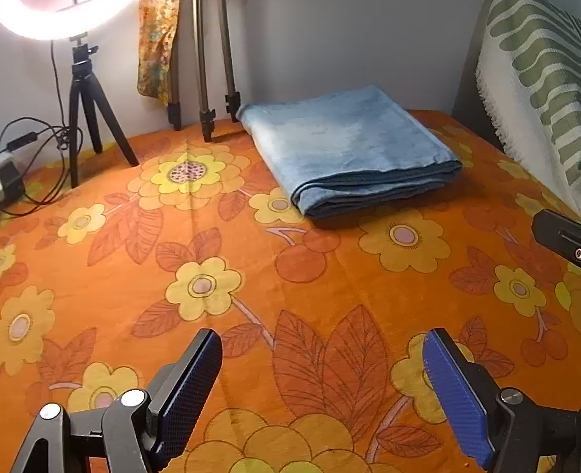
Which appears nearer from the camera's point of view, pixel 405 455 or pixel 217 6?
pixel 405 455

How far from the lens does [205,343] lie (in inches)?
4.12

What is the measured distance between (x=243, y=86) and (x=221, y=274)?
0.391 metres

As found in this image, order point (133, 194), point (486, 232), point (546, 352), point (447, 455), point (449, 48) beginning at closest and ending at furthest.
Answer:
point (447, 455) < point (546, 352) < point (486, 232) < point (133, 194) < point (449, 48)

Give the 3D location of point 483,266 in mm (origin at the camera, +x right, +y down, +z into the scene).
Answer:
(200, 30, 285)

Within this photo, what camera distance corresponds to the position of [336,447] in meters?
0.166

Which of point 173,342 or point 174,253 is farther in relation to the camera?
point 174,253

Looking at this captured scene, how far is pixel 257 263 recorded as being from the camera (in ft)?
0.940

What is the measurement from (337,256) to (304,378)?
0.125 m

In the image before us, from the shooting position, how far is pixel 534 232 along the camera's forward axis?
0.126 metres

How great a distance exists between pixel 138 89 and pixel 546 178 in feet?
2.453

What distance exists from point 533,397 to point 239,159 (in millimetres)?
439

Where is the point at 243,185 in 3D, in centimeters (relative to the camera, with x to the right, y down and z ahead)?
(-5.8, -6.2, 38.2)

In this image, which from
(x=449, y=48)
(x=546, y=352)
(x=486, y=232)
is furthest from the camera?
(x=449, y=48)

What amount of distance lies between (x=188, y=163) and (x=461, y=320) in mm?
386

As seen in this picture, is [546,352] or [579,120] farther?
[579,120]

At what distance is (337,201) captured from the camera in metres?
0.321

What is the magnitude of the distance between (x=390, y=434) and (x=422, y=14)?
700mm

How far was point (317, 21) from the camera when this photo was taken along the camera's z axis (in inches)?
18.59

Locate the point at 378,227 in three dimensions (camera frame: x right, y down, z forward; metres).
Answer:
(0.093, -0.010, 0.326)

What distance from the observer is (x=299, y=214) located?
13.36 inches

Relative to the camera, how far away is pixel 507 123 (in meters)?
0.504

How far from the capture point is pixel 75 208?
35.5cm
